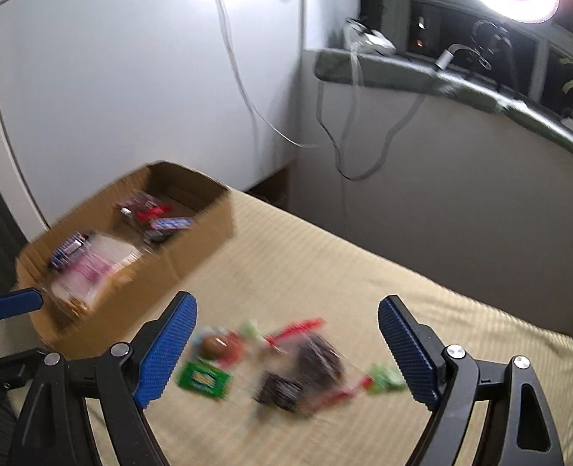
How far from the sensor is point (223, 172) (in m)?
0.546

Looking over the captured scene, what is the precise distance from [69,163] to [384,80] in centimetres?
59.0

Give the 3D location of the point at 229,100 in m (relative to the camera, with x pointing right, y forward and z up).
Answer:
(-0.113, 0.463, 0.261)

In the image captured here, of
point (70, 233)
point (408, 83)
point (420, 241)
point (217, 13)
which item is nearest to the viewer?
point (70, 233)

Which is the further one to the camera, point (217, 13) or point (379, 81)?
point (379, 81)

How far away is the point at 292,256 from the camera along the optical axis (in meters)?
0.299

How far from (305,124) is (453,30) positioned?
96.8 cm

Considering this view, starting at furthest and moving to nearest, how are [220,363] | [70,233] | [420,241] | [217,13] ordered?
[420,241]
[217,13]
[70,233]
[220,363]

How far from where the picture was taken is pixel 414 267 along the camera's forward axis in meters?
0.656

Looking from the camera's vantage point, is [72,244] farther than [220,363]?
Yes

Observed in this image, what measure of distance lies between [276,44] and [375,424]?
0.652 meters

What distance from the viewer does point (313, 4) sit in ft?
1.509

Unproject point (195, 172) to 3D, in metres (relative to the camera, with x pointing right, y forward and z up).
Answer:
(-0.116, 0.315, 0.077)

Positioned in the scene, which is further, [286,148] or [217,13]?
[286,148]

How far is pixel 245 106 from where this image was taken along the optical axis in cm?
50.2

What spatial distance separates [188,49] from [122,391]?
46.3 cm

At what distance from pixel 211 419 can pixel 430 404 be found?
18.1 cm

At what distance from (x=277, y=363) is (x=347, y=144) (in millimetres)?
535

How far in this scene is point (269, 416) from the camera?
174 millimetres

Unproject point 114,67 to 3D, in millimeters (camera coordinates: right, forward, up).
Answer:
(-245, 259, 234)

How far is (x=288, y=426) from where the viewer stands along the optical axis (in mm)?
168

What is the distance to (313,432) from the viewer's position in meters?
0.163

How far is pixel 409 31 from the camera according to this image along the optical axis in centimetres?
86.7
